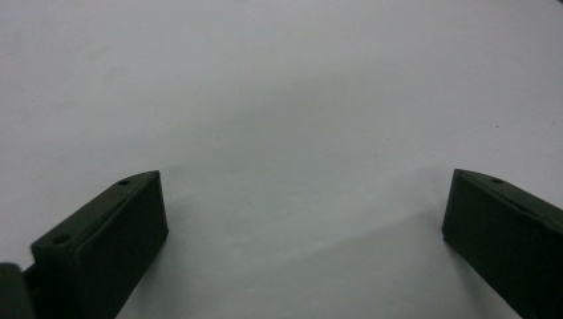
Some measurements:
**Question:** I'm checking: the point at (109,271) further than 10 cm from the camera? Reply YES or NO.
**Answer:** NO.

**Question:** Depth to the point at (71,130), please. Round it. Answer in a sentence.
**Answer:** It's 13 cm away.

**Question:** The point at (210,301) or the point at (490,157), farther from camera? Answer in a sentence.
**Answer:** That would be the point at (490,157).

